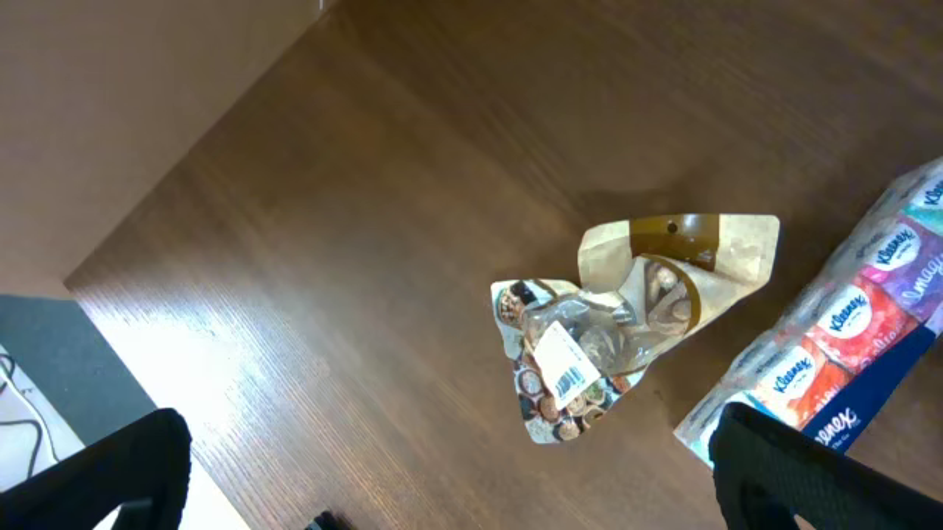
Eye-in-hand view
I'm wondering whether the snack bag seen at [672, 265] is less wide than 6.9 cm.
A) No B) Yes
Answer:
A
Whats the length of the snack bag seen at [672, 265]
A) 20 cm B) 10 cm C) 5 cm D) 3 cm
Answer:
A
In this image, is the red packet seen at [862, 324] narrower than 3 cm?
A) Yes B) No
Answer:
B
